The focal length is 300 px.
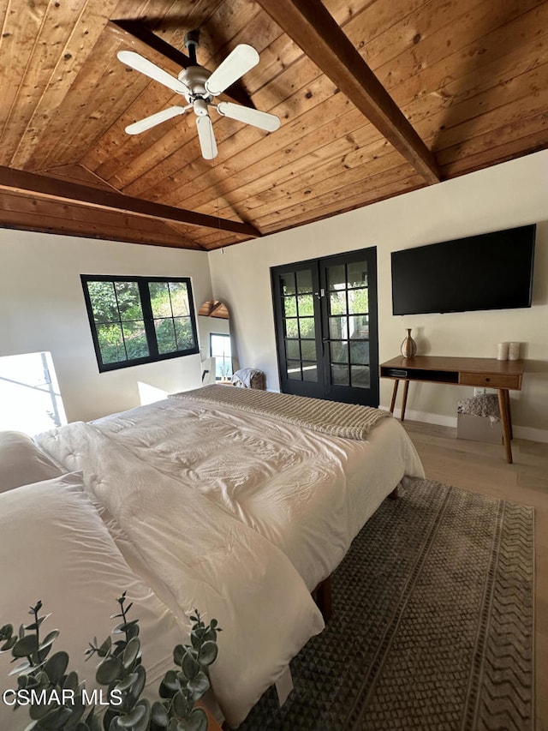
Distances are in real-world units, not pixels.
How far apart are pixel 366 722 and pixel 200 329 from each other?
4.40 m

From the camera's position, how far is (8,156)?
8.77ft

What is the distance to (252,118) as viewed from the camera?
1.75m

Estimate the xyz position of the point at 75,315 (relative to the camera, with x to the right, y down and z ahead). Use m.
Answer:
(-2.31, -0.58, 3.44)

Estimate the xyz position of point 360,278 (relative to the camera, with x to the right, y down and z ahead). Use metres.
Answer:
(1.00, -1.00, 3.41)

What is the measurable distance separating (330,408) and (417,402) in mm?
1689

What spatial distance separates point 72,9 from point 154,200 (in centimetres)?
226

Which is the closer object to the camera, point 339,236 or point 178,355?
point 339,236

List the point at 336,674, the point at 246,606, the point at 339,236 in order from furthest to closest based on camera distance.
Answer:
the point at 339,236, the point at 336,674, the point at 246,606

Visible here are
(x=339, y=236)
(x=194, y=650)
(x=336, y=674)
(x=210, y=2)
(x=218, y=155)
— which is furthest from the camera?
(x=339, y=236)

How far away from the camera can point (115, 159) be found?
3084 millimetres

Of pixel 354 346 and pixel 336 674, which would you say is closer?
pixel 336 674

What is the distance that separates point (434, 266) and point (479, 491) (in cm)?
194

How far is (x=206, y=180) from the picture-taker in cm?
319

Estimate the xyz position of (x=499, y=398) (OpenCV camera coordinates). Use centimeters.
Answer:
(174, 26, 228)

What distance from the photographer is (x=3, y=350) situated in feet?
9.80

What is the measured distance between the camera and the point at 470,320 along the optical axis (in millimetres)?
2756

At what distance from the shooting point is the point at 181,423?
79.0 inches

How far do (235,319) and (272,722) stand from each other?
4.33 metres

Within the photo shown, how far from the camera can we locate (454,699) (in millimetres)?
1018

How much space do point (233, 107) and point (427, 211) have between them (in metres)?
2.06

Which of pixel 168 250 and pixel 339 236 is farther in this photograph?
pixel 168 250

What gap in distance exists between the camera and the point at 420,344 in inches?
121
